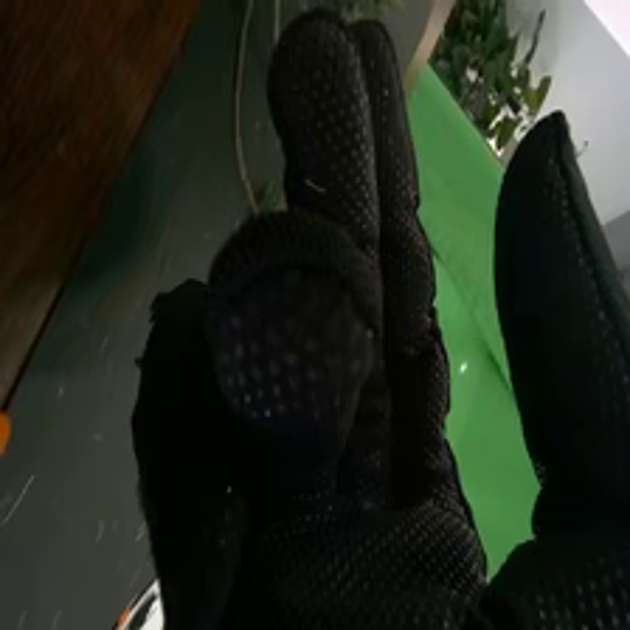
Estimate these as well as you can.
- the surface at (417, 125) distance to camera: 1.31 meters
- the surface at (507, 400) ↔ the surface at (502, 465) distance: 0.15 meters
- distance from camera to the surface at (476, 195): 1.25 meters
